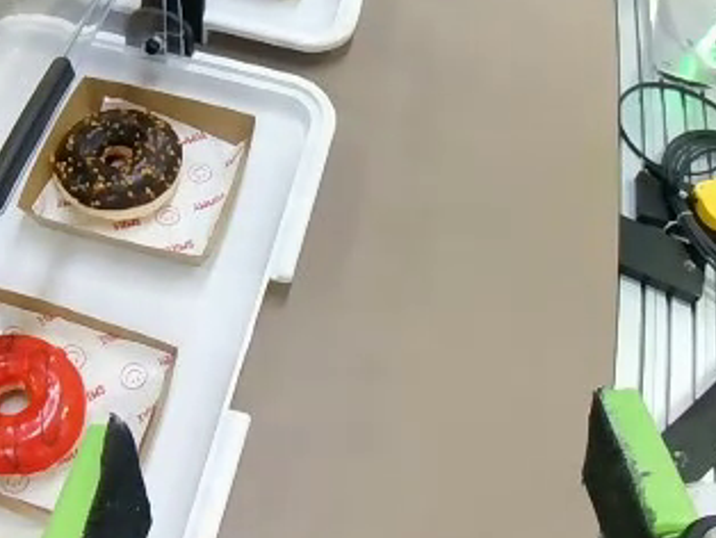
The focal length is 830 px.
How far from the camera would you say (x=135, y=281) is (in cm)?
55.6

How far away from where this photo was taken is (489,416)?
1.843 feet

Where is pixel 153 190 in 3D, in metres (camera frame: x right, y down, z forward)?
(-0.144, -0.054, 0.569)

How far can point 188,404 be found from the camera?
0.520m

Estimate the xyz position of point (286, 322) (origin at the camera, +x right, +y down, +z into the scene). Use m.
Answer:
(-0.049, 0.037, 0.569)

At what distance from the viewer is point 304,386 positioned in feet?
1.803

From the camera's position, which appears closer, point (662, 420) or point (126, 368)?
point (126, 368)

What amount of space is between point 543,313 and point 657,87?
0.491m

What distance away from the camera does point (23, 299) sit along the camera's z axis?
20.43 inches

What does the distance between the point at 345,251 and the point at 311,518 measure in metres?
0.198

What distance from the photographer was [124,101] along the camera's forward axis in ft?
1.992

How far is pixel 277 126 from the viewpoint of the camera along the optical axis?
2.076 ft

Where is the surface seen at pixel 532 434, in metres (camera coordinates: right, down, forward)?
(0.122, 0.116, 0.561)

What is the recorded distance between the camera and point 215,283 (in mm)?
565

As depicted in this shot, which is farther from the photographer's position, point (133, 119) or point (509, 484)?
point (133, 119)

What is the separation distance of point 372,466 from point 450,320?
12.4 centimetres

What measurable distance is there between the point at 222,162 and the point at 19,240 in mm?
161

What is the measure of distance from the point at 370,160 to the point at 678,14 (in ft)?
1.897

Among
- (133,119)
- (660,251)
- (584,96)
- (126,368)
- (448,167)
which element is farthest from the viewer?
(660,251)

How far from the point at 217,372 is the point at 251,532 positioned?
10.7cm

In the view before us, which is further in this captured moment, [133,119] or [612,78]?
[612,78]

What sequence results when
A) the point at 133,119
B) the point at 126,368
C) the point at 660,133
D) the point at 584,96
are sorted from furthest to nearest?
1. the point at 660,133
2. the point at 584,96
3. the point at 133,119
4. the point at 126,368

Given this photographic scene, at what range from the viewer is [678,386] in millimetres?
770
